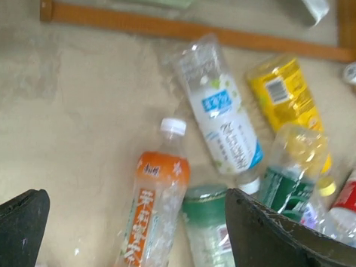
The brown wooden shelf rack @ (x=188, y=30): left or right of the hand?
(1) left
(2) right
=> (2) right
How far to go forward till I'm level with the brown wooden shelf rack @ (x=188, y=30)?
(1) 0.307 meters
(2) 0.067 meters
(3) 0.031 meters
(4) 0.144 meters
=> (1) 0.307 meters
